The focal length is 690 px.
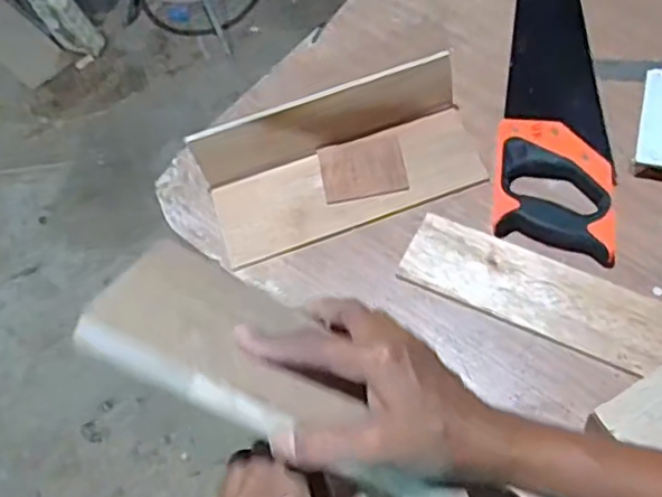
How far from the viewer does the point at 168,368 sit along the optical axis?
33.2 cm

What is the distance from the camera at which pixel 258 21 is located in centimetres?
192.3

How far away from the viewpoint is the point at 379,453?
0.32m

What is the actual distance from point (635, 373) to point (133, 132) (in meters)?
1.53

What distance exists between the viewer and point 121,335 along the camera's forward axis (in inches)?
13.17

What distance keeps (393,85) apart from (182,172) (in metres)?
0.23

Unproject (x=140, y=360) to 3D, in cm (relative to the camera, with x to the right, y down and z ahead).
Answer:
(-8.5, 5.3, 33.1)

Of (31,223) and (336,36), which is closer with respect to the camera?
(336,36)

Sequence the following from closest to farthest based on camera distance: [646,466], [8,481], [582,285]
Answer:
1. [646,466]
2. [582,285]
3. [8,481]

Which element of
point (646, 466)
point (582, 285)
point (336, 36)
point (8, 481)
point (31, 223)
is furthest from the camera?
point (31, 223)

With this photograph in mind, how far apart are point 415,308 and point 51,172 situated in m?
1.41

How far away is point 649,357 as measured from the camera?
1.820 feet

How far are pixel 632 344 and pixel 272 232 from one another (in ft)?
1.16

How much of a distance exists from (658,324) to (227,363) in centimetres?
40.2

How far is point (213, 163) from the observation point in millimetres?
692

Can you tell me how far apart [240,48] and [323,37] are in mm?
1125

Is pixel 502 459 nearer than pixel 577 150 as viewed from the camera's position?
Yes

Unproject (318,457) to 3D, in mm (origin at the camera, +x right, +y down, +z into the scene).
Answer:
(-5, 98, 321)

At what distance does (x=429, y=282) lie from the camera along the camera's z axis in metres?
0.63

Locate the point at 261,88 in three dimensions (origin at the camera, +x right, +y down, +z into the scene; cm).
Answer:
(-7.1, -17.2, 79.4)

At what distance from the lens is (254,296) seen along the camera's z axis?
655 millimetres

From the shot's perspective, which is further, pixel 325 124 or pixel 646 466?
pixel 325 124

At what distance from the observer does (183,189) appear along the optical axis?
0.73 m
